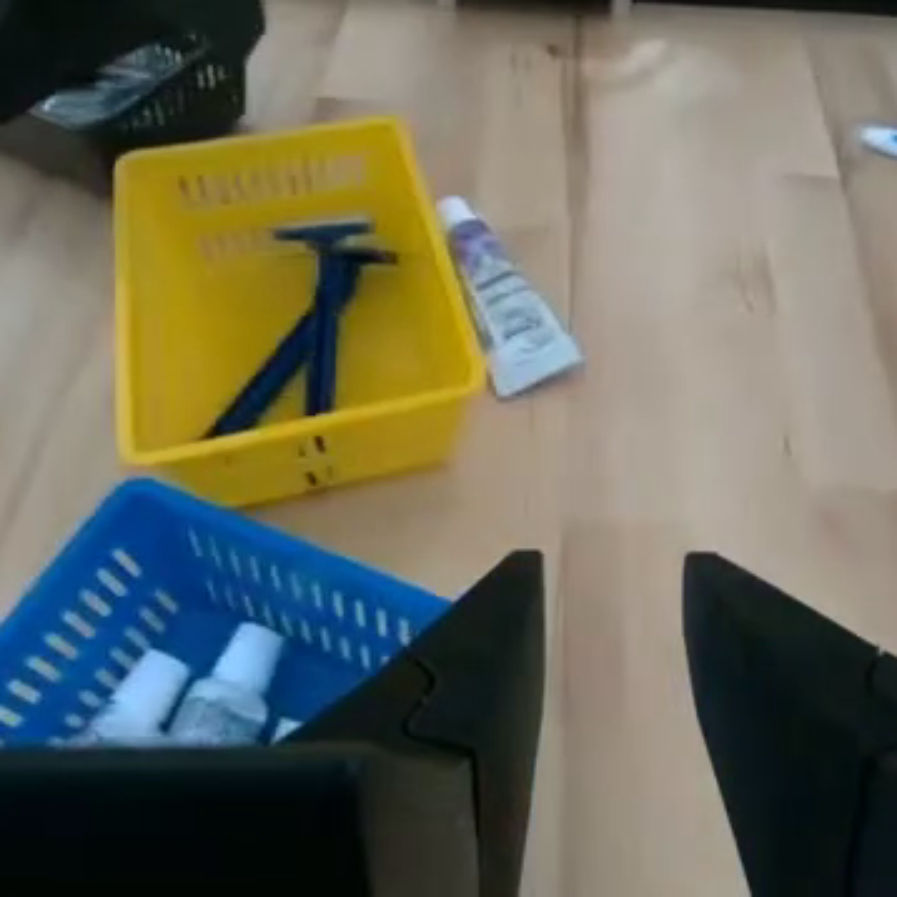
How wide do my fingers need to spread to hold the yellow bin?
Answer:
0.11 m
